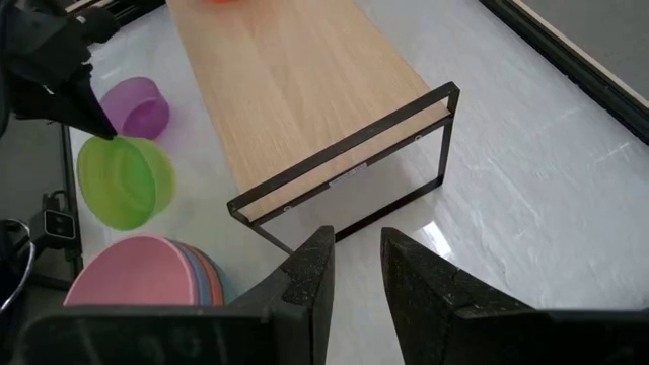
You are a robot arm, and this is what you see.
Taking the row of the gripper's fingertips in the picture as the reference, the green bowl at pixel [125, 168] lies above it.
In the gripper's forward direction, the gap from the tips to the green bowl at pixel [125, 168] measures 27.7 cm.
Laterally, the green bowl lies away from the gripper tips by 26.0 cm to the left.
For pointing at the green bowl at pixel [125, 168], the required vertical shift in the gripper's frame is down.
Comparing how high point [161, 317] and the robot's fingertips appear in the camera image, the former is lower.
